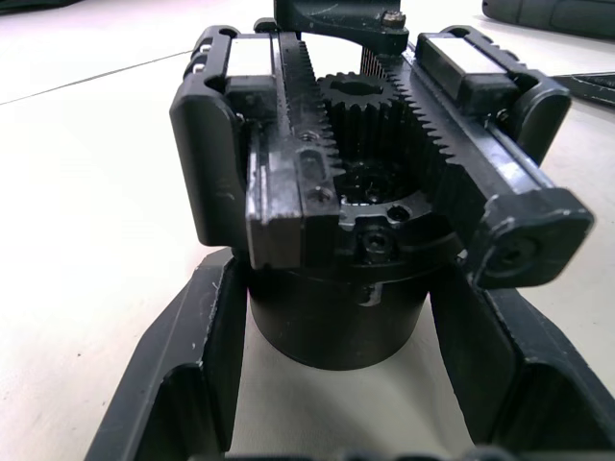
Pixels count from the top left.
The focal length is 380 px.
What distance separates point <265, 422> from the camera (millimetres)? 86 millimetres.
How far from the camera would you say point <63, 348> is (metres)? 0.098 metres.
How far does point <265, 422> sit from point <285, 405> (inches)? 0.2 inches.
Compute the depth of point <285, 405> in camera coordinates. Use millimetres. 89 millimetres.
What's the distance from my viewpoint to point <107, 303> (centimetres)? 10.8 centimetres.
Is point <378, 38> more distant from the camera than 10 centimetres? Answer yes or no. No.
